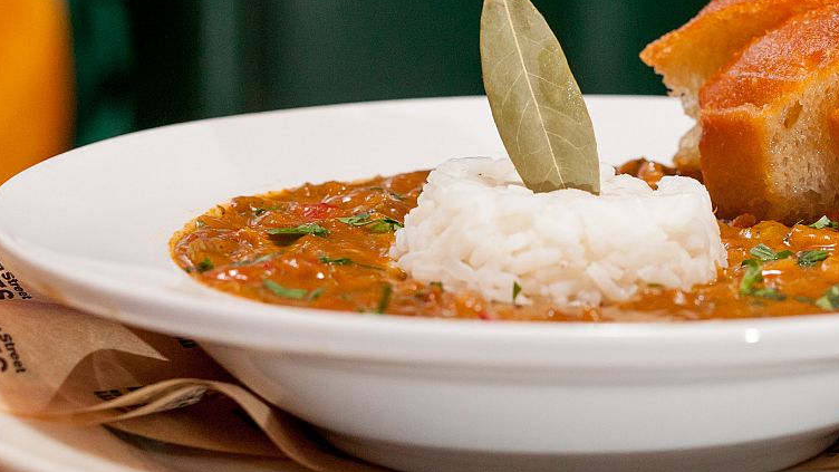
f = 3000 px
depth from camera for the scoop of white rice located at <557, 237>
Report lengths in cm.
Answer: 63.9 centimetres
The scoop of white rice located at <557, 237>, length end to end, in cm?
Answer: 6.9 centimetres
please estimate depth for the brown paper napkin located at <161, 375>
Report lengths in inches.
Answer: 26.5 inches
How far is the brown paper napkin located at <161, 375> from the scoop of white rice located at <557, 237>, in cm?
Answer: 10.0 centimetres
